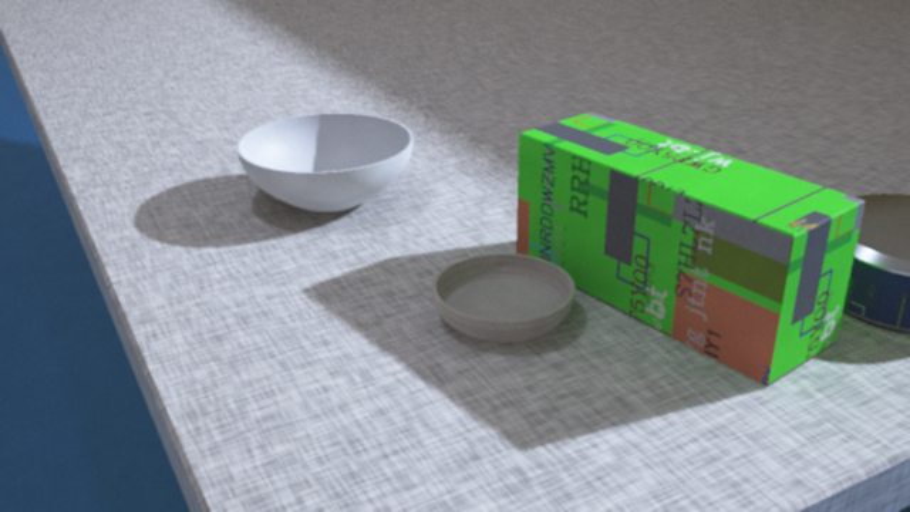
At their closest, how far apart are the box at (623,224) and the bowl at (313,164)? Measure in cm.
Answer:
8
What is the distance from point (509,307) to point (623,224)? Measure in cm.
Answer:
6
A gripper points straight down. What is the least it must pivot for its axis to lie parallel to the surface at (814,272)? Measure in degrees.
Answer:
0
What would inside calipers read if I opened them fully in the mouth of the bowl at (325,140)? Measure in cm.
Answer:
10
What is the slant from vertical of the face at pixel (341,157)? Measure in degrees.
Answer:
48
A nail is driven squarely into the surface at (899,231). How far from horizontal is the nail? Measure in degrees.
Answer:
90
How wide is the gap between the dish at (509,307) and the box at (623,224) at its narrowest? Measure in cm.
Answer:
1
